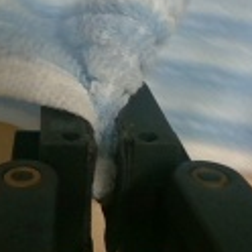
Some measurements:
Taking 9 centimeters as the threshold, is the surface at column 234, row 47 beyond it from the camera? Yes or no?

yes

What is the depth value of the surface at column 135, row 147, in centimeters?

roughly 8.4 centimeters

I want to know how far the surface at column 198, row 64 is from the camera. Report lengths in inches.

roughly 6.8 inches

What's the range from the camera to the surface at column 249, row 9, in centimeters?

roughly 17.9 centimeters

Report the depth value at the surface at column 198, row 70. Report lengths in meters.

roughly 0.174 meters

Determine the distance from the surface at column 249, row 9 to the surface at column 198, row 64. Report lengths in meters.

roughly 0.030 meters

